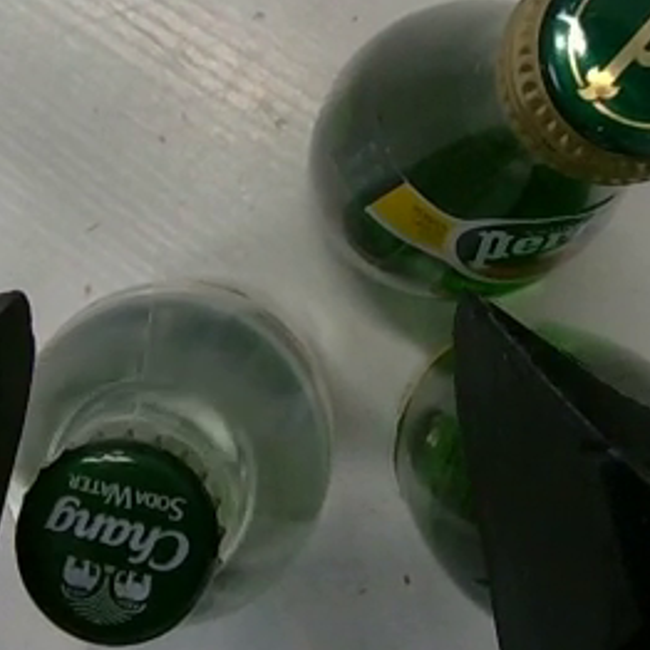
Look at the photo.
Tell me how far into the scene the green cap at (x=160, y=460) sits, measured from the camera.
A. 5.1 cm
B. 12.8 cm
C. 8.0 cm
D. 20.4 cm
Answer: B
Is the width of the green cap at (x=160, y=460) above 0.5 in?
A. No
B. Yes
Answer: B
